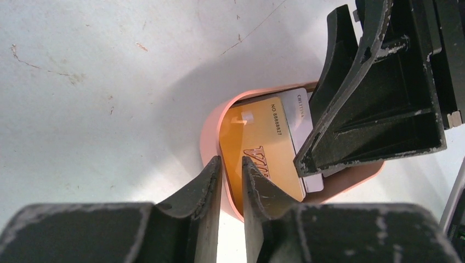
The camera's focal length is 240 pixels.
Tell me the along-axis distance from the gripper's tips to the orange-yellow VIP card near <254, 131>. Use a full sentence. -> In the pointing direction, the distance still to close between the jaws and the orange-yellow VIP card near <254, 131> is 3.9 centimetres.
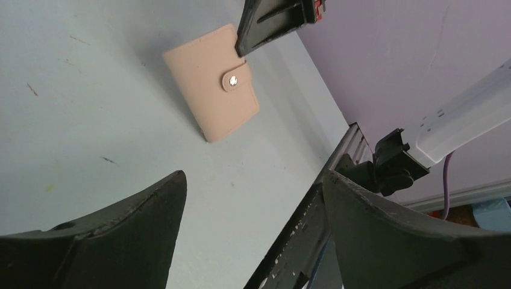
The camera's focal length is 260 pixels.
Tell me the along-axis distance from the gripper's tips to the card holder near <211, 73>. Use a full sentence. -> In the pointing direction, the distance still to close between the jaws and the card holder near <211, 73> is 13.5 centimetres.
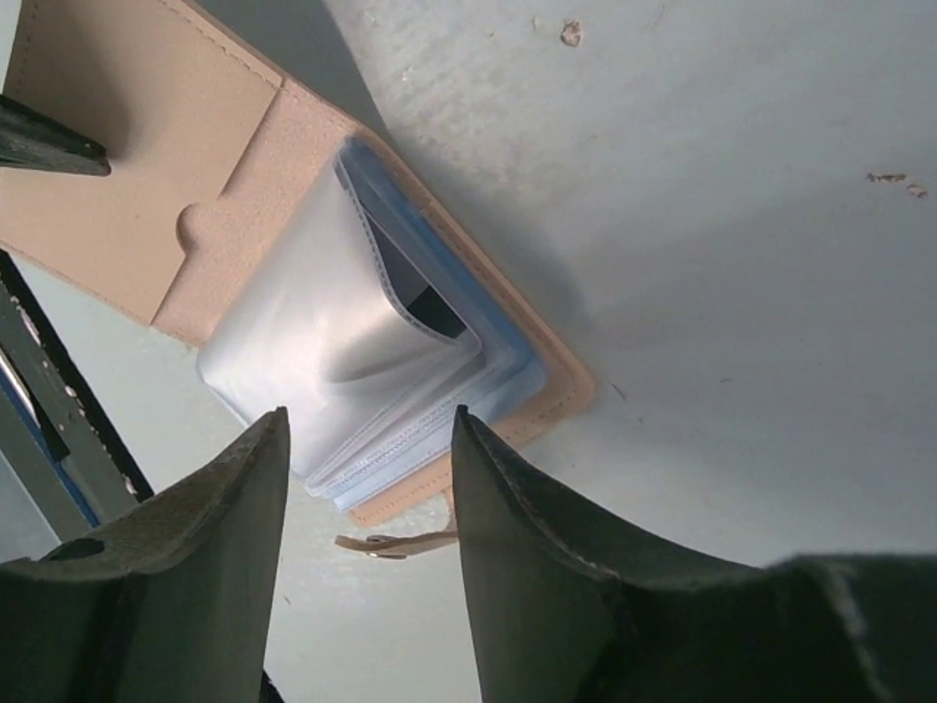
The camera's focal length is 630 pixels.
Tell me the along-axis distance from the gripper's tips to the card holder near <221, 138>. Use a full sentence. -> In the pointing direction, the distance still to close between the jaws and the card holder near <221, 138> is 6.0 centimetres.
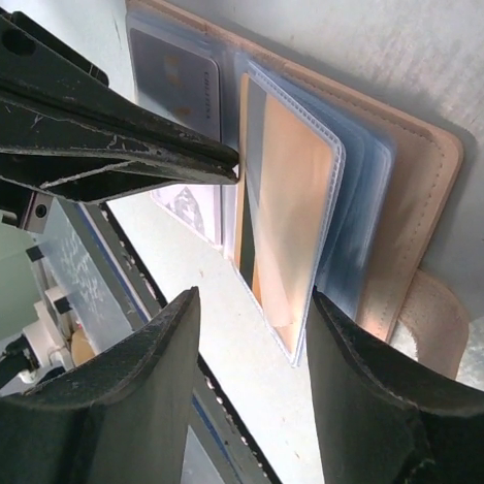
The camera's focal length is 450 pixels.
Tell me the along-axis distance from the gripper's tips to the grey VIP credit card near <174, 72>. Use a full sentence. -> In the pointing direction, the distance still to close between the jaws and the grey VIP credit card near <174, 72> is 8.4 centimetres.
